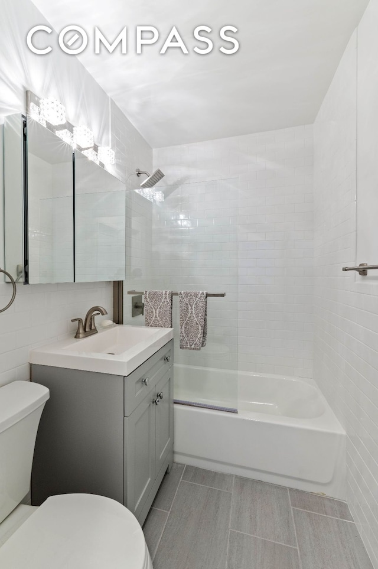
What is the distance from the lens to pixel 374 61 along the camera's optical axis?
1.21 m

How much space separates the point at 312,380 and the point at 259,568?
4.80 feet

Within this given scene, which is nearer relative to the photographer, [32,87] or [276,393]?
[32,87]

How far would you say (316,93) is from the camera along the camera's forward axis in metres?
1.90

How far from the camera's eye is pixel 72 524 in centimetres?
87

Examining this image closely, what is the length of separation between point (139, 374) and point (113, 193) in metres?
1.32

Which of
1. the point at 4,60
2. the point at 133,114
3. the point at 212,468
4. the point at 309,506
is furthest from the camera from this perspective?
the point at 133,114

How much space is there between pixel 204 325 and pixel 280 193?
1.47 meters

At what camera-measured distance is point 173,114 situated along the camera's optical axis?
2.12 meters

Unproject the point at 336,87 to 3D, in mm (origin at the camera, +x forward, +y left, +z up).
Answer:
(1687, -978, 1303)

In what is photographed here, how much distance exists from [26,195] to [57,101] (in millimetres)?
664

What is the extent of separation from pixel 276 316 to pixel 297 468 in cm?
120

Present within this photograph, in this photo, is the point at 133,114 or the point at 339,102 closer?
the point at 339,102

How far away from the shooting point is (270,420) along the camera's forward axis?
1615 millimetres

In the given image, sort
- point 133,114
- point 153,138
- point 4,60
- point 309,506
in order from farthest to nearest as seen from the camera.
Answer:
point 153,138, point 133,114, point 309,506, point 4,60

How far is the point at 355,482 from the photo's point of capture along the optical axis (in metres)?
1.37

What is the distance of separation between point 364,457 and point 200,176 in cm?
249

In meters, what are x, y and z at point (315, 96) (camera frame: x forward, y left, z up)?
(1.93, -0.96, 1.42)

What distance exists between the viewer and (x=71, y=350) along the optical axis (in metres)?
1.28

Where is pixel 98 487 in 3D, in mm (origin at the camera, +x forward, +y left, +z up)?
(1145, 404, -911)

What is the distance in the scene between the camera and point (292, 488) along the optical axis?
159cm

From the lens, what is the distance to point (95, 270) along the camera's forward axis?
167 centimetres
